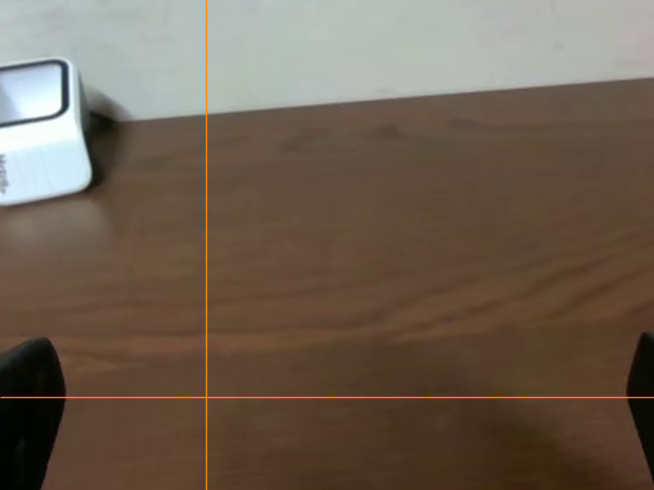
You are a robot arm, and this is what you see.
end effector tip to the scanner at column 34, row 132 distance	17.0 inches.
